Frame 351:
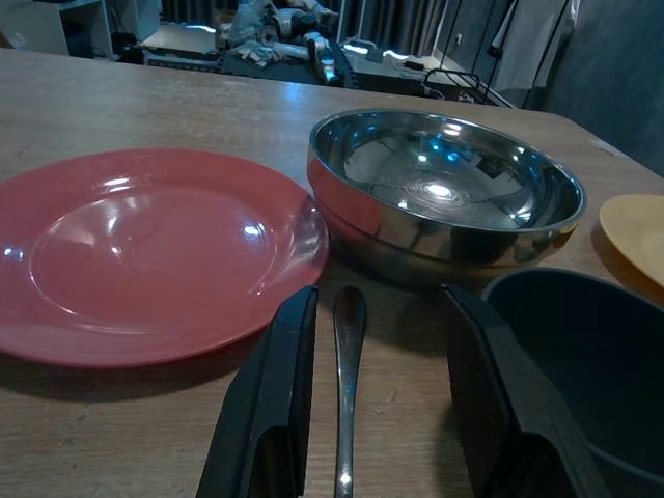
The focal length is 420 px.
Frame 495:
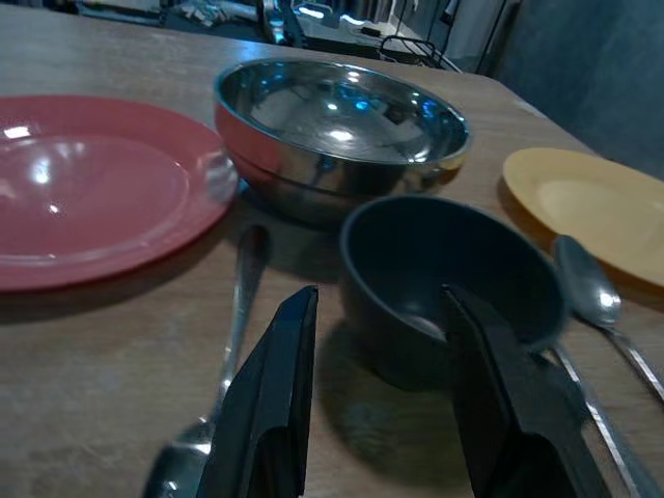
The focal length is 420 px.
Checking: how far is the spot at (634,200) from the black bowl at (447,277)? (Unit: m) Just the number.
0.288
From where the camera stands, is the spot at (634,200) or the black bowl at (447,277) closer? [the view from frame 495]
black bowl at (447,277)
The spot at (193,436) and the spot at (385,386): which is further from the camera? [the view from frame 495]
spot at (385,386)
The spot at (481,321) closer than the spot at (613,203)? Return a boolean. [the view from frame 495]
true
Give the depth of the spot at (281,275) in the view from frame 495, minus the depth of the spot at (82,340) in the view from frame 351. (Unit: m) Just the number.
0.056
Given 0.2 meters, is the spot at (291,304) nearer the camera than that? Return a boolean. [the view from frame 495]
true
